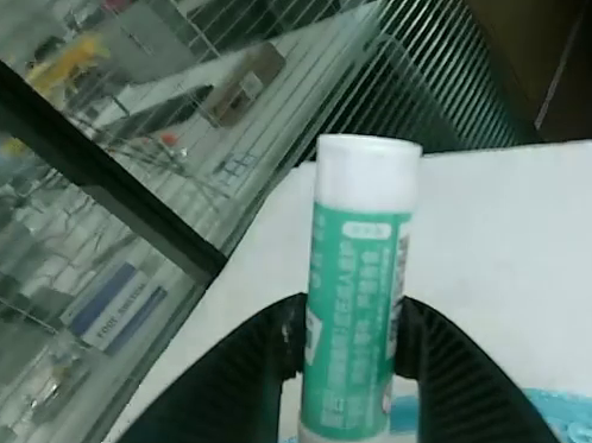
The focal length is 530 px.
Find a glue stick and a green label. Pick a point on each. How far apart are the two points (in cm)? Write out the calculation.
Glue stick: pixel (366, 176), depth ≈ 11.8 cm
Green label: pixel (359, 250), depth ≈ 12.1 cm
Gap across the image ≈ 1.6 cm
Depth gap = 12.1 - 11.8 = 0.3 cm
Distance = √(gap across the image² + depth gap²) = √(1.6² + 0.3²) = 1.6 cm
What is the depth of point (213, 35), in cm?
78.8
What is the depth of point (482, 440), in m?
0.086
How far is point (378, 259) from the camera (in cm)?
12.2
